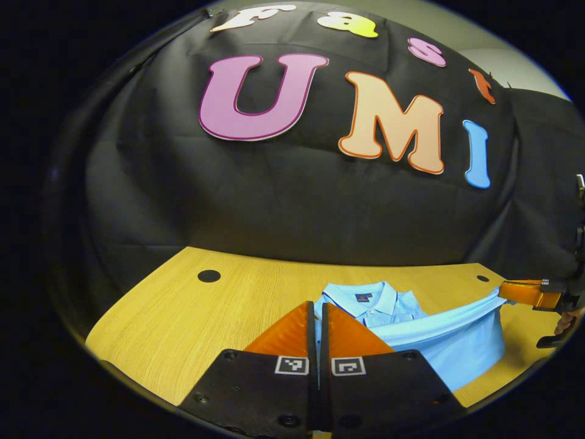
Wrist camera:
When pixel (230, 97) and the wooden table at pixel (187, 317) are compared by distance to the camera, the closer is the wooden table at pixel (187, 317).
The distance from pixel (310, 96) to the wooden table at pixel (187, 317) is 22.8 inches.
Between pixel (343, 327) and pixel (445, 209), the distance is 22.2 inches.
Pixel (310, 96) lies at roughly 15.1 inches from the camera.
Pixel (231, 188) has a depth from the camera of 18.0 inches.
